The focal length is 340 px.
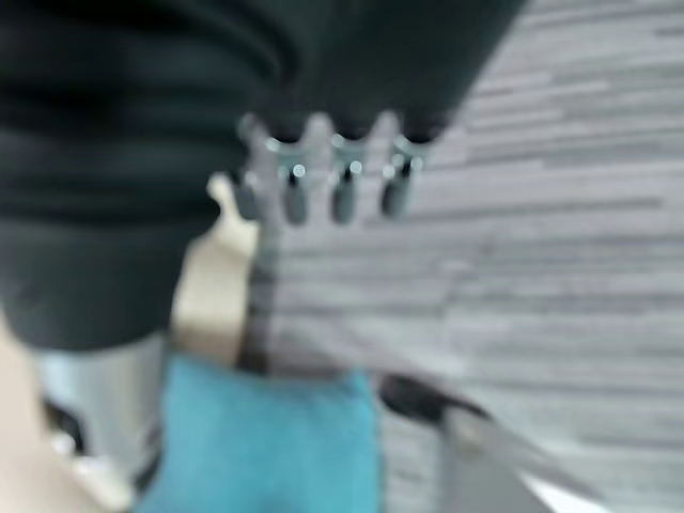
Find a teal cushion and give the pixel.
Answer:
(267, 448)

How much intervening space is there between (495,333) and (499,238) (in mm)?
178

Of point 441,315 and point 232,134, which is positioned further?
point 441,315

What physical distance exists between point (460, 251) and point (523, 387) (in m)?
0.26

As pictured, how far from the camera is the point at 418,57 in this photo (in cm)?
7.7

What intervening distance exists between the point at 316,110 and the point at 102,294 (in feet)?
0.24

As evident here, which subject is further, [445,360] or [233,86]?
[445,360]

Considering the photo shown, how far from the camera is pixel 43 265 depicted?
0.07 metres

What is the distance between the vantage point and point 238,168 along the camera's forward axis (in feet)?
0.25

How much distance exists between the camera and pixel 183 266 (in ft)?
0.27

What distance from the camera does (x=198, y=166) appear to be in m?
0.07

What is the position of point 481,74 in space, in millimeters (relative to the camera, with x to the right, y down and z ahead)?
(39, -50, 85)

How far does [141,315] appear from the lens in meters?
0.08

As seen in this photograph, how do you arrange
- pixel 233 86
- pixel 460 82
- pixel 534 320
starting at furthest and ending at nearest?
pixel 534 320 > pixel 460 82 > pixel 233 86

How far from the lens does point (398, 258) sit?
2.220 feet

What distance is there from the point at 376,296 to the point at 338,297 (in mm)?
79

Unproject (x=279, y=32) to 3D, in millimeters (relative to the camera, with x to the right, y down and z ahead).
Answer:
(-9, -46, 65)

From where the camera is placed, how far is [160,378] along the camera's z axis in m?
0.10
